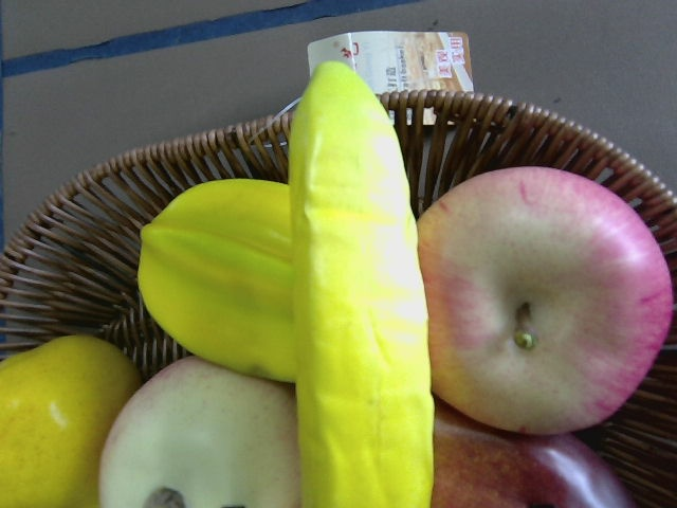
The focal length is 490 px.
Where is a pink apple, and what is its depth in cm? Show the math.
Location: (548, 286)
Endpoints: (535, 168), (561, 431)
Span in pixels = √((561 − 535)² + (431 − 168)²) = 264 px
Actual span ≈ 7.6 cm
Depth = focal length × actual span ÷ span in pixels = 490 × 7.6 ÷ 264 = 14.1 cm
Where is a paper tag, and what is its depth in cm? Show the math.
Location: (394, 60)
Endpoints: (309, 63), (470, 59)
Span in pixels = √((470 − 309)² + (63 − 59)²) = 161 px
Actual span ≈ 7.2 cm
Depth = focal length × actual span ÷ span in pixels = 490 × 7.2 ÷ 161 = 21.9 cm
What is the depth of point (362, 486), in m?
0.120
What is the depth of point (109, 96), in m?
0.259
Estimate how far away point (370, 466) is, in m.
0.120
